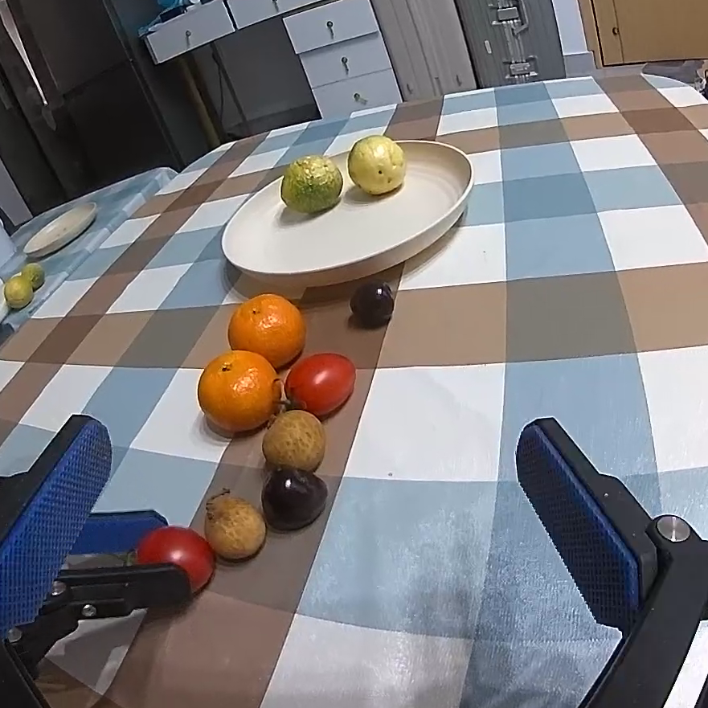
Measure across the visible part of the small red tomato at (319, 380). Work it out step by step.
True span: about 2.9 cm
Opposite edges: (298, 363), (345, 400)
Span in pixels = sqrt((345 - 298)^2 + (400 - 363)^2) = 60 px
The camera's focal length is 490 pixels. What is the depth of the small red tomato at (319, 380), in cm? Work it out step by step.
Depth = focal length * true span / span in pixels = 490 * 2.9 / 60 = 23.7 cm
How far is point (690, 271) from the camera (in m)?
0.224
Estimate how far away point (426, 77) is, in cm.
185.5
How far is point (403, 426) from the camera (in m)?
0.221
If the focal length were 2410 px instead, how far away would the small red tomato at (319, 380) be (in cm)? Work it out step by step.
Depth = focal length * true span / span in pixels = 2410 * 2.9 / 60 = 116.5 cm
